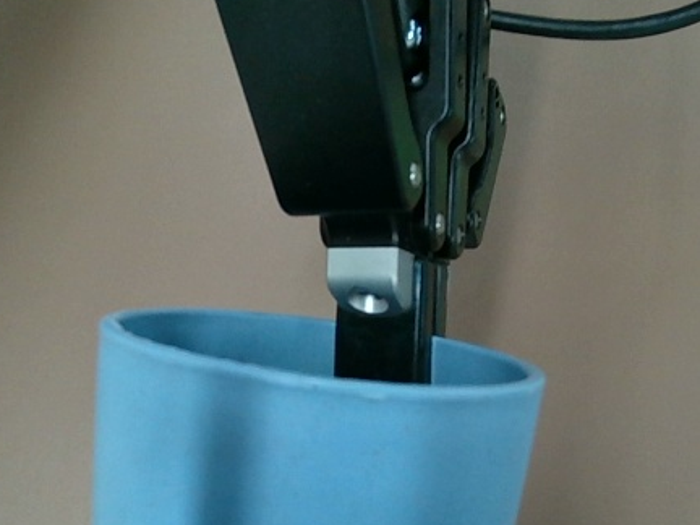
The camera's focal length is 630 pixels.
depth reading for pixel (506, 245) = 54 cm.
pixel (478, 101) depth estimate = 17 cm.
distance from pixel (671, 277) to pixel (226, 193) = 39 cm.
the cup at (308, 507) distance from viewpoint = 9 cm.
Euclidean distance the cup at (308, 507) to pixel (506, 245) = 47 cm.
